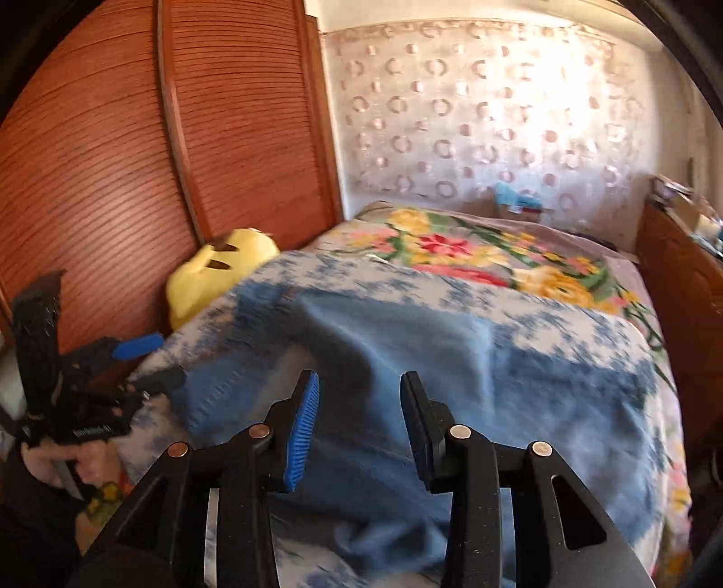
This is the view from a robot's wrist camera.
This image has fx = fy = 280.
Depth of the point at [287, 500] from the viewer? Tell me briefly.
The point at [287, 500] sits 15.7 centimeters from the camera.
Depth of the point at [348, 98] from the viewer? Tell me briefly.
The point at [348, 98] sits 163.3 centimeters from the camera.
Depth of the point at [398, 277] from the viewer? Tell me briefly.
The point at [398, 277] sits 36.3 centimeters from the camera.
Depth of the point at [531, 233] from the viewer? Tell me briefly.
The point at [531, 233] sits 101.5 centimeters from the camera.
